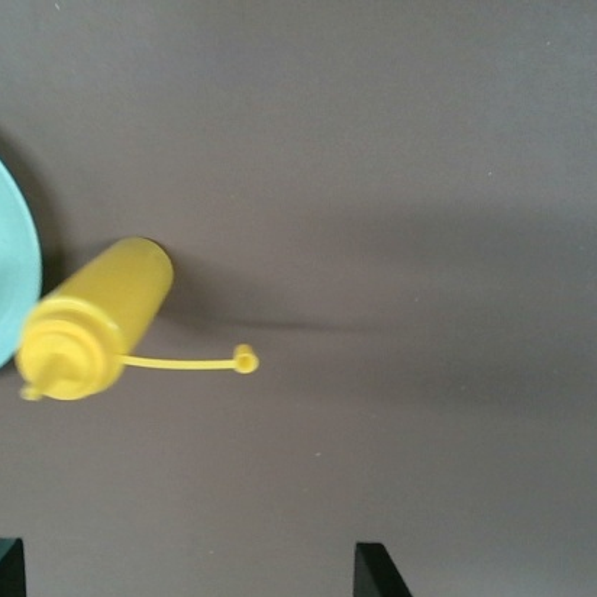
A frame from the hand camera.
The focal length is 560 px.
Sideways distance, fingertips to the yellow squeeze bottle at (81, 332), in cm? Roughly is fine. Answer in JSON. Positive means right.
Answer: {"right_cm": -5}
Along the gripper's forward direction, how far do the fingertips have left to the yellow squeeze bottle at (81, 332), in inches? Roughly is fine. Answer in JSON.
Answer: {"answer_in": 3}
